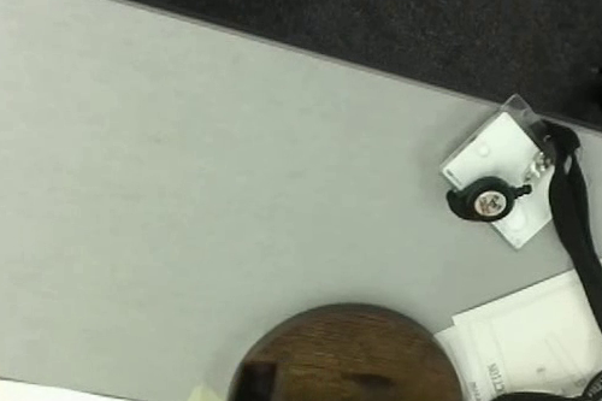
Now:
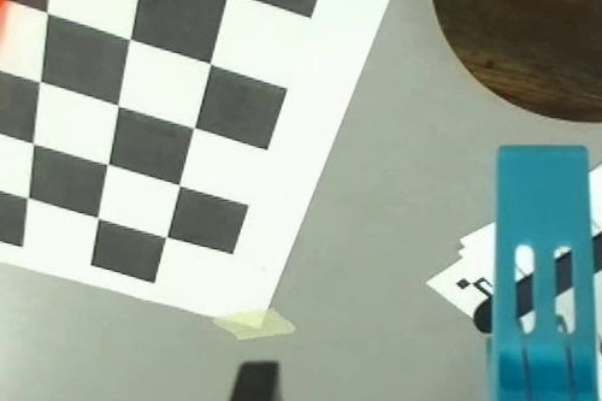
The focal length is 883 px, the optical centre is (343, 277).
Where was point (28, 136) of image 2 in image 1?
out of view
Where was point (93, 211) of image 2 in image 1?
out of view
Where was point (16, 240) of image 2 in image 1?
out of view
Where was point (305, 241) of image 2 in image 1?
out of view
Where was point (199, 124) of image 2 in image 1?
out of view
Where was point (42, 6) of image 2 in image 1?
out of view
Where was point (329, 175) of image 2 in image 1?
out of view
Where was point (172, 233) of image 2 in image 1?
out of view
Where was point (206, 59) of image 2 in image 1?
out of view
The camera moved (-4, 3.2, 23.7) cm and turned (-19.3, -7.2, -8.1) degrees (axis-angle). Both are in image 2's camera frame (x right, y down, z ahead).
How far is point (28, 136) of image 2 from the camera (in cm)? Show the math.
Match in image 1: out of view, so can't triangulate
Estimated depth ~ 48.0 cm
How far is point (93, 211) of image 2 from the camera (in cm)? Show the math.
Match in image 1: out of view, so can't triangulate
Estimated depth ~ 51.3 cm
